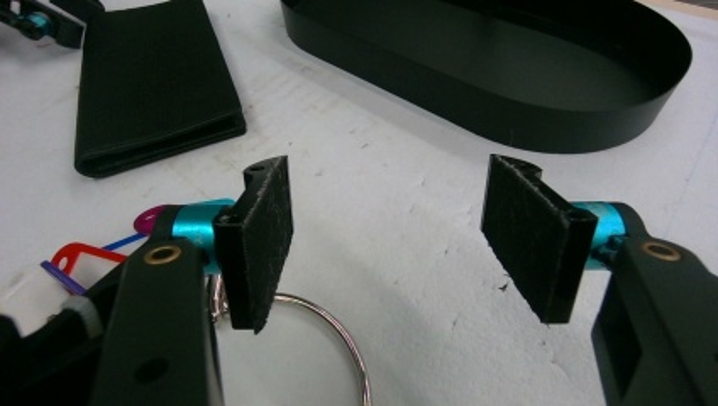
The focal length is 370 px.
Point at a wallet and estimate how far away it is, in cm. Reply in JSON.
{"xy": [158, 105], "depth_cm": 22.3}
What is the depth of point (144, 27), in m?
0.290
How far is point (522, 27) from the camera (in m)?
0.287
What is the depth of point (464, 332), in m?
0.141
